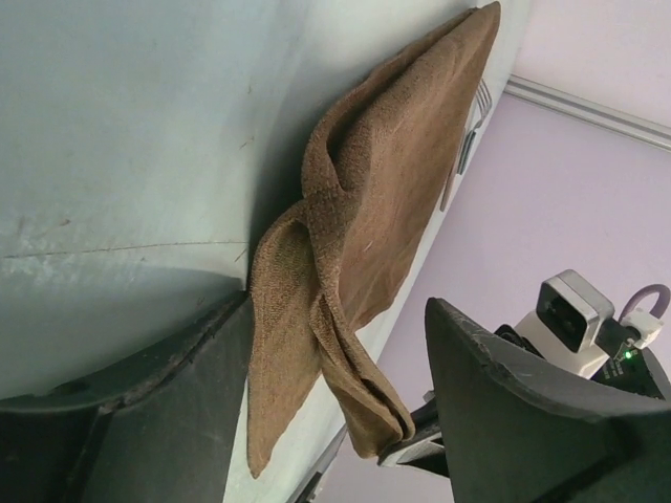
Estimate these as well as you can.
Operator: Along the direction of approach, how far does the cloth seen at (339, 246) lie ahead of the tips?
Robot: 0.006 meters
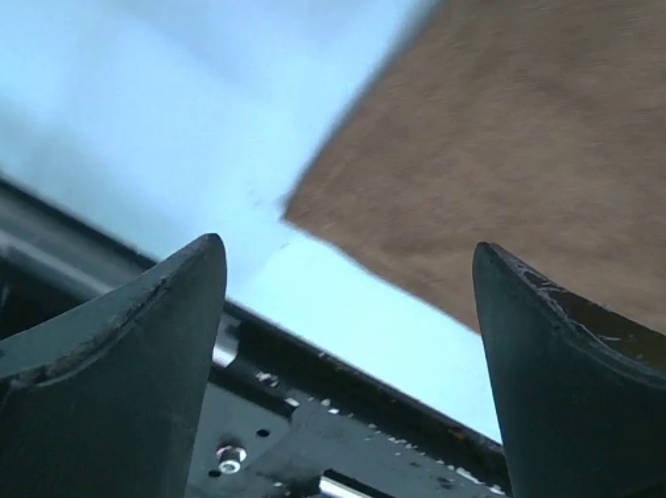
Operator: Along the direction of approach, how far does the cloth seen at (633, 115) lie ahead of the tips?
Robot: 0.067 meters
